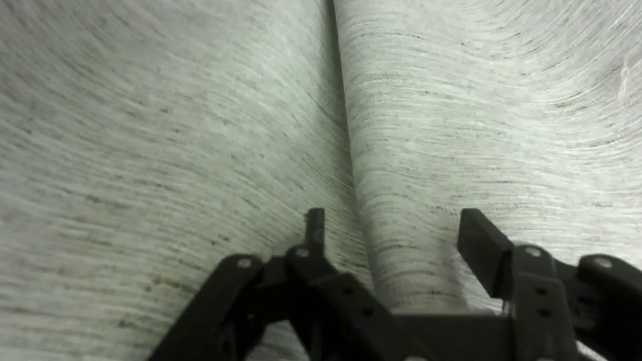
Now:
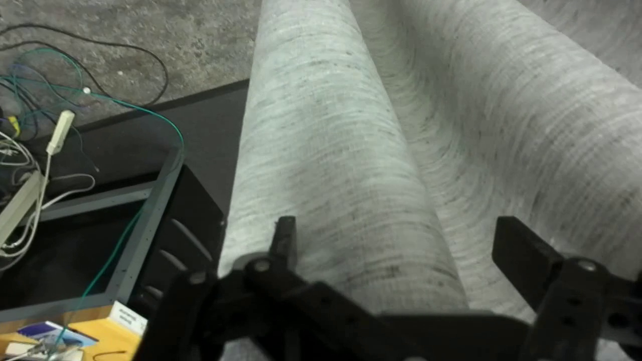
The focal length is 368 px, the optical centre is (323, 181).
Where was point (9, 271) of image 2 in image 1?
out of view
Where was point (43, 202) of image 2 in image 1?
out of view
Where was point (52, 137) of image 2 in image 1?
out of view
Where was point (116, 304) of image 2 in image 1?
out of view
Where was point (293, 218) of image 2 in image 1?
on the gripper
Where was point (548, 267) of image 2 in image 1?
on the gripper
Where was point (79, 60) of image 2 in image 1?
out of view
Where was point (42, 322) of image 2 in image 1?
out of view
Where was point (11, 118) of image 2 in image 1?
out of view
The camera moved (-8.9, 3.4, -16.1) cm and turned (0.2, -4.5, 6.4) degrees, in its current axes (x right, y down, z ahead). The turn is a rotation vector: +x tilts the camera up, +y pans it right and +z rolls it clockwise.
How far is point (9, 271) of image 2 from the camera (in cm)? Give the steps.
Match in image 1: out of view, so can't triangulate
Depth ≈ 159.6 cm
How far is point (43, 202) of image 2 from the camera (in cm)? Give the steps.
Match in image 1: out of view, so can't triangulate
Depth ≈ 172.4 cm
